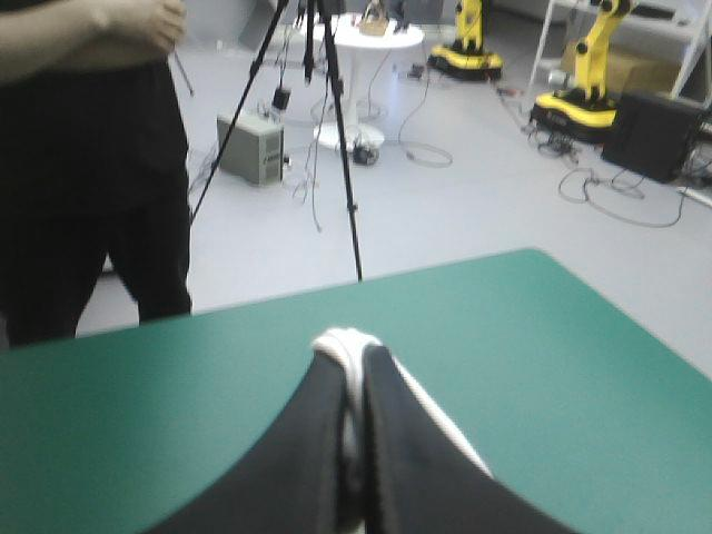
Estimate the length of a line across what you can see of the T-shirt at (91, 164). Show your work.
Physical span ≈ 24.5 cm
Endpoints: (82, 74), (97, 213)
Span in pixels = √((97 − 82)² + (213 − 74)²) = 140 px
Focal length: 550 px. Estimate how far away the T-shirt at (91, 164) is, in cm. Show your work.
Distance from the camera = focal length × physical span / span in pixels = 550 × 24.5 / 140 = 96.2 cm
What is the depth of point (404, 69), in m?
4.227
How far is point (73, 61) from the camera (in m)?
0.840
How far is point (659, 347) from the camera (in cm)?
91.0
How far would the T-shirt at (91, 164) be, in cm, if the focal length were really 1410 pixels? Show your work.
Distance from the camera = focal length × physical span / span in pixels = 1410 × 24.5 / 140 = 246.8 cm
